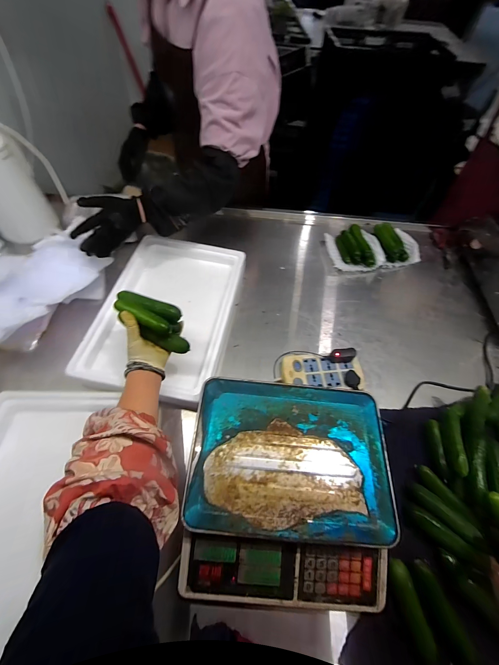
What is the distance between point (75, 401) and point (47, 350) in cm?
15.3

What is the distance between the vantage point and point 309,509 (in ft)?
1.404

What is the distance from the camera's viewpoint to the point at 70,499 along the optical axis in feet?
0.888

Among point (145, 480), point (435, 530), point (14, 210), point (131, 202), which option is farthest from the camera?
point (14, 210)

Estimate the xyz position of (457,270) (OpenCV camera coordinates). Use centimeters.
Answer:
(67.7, -20.1, 89.3)

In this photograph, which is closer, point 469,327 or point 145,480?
point 145,480

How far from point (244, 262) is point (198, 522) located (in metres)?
0.599

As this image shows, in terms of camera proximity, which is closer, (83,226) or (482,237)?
(83,226)

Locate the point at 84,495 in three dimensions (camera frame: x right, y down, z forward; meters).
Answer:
(-0.165, 0.163, 0.273)

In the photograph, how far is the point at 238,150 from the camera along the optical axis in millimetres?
637

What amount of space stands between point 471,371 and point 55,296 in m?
1.039

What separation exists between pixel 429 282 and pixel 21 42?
1.441 metres

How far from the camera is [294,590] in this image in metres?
0.418

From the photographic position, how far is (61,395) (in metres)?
0.618

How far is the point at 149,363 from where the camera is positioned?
0.497 metres

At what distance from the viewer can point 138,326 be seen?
50.8 cm

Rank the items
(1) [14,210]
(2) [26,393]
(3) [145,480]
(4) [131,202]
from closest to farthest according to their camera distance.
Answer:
(3) [145,480], (2) [26,393], (4) [131,202], (1) [14,210]

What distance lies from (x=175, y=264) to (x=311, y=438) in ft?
1.862

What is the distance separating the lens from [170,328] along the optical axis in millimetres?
522

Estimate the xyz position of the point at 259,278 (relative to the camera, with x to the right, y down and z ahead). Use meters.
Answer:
(0.040, -0.217, 1.109)

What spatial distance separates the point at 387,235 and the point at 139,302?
2.468 feet

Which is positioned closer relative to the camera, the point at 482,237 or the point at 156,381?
the point at 156,381

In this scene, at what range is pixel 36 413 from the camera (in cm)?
57.1
